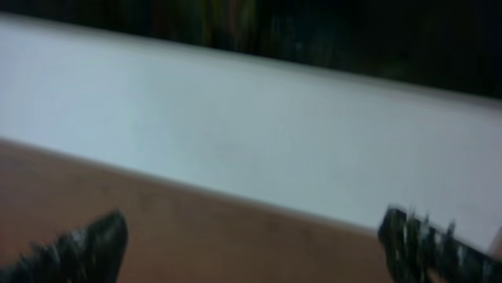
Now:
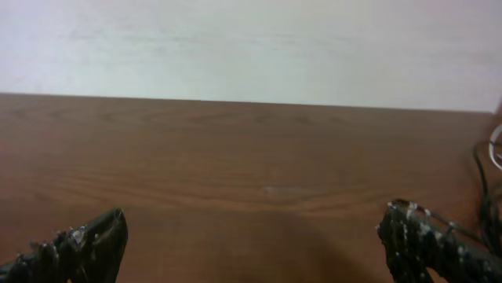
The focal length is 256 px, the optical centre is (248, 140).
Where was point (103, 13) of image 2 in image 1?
[164, 116]
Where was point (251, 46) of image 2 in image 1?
[275, 160]
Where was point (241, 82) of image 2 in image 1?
[261, 184]
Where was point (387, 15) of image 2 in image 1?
[390, 158]
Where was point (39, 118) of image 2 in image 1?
[96, 188]
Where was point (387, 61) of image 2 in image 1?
[387, 192]
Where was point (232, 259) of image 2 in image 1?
out of view
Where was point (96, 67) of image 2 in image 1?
[148, 151]
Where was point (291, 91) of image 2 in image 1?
[302, 200]
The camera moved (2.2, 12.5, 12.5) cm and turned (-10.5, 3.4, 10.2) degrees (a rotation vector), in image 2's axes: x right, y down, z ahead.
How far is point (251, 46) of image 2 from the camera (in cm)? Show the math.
Same point in image 1: (275, 160)
Lens distortion: small
Without the rotation = (275, 160) rotated by (10.5, -3.4, -10.2) degrees = (259, 109)
Disparity in y = 109 − 46 = 63 px
Pixels from centre = 109 − 140 = -31 px
Depth = (focal length × move down − pixels from centre × move ahead) ÷ disparity = (256 × 12.5 − (-31) × 12.5) ÷ 63 = (3200 − (-387.5)) ÷ 63 = 3587.5 ÷ 63 = 56.9 cm
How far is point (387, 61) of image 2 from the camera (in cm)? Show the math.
Same point in image 1: (387, 192)
Lens distortion: small
Without the rotation = (387, 192) rotated by (10.5, -3.4, -10.2) degrees = (369, 121)
Disparity in y = 121 − 61 = 60 px
Pixels from centre = 121 − 140 = -19 px
Depth = (focal length × move down − pixels from centre × move ahead) ÷ disparity = (256 × 12.5 − (-19) × 12.5) ÷ 60 = (3200 − (-237.5)) ÷ 60 = 3437.5 ÷ 60 = 57.3 cm
